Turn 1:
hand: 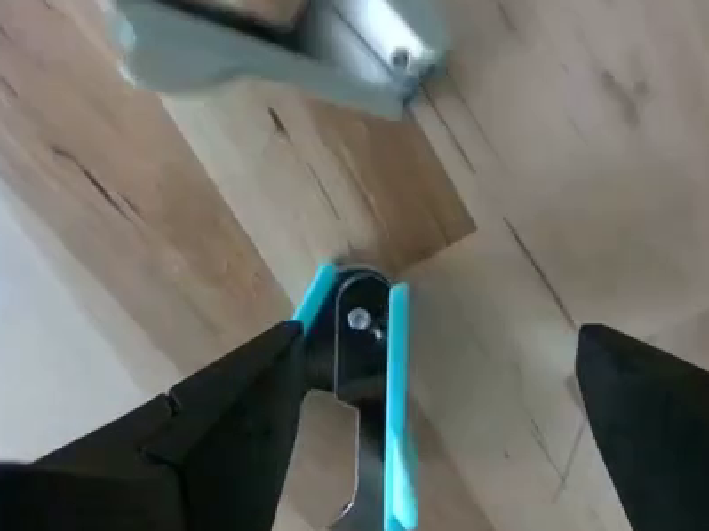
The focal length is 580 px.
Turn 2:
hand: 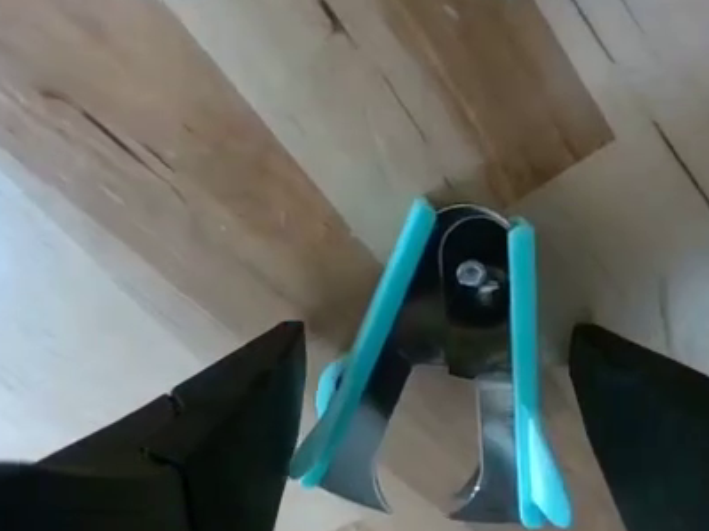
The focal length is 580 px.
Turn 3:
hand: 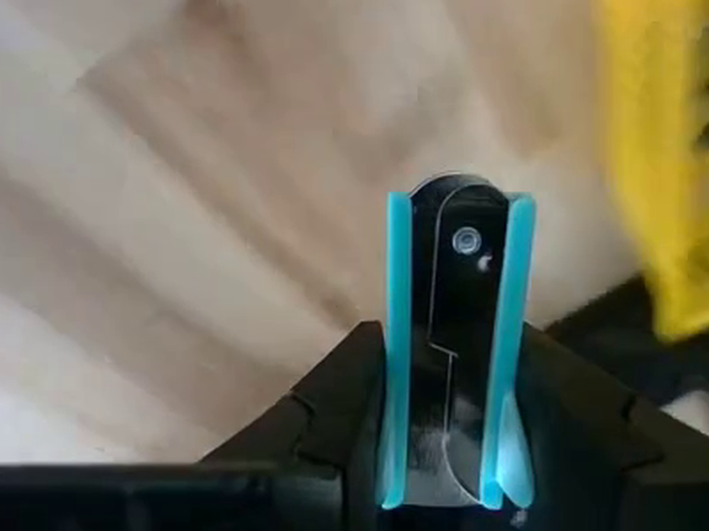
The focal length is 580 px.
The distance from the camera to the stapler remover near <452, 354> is 3.6 in.
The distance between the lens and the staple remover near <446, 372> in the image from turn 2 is 4.1 in.
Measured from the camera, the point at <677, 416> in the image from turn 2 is 2.8 in away.
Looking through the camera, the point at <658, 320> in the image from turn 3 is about 8.9 in away.
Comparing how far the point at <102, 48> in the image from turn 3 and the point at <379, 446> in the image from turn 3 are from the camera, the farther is the point at <102, 48> in the image from turn 3.
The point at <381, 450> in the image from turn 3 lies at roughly 3.5 in from the camera.
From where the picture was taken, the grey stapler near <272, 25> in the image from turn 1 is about 3.9 in away.
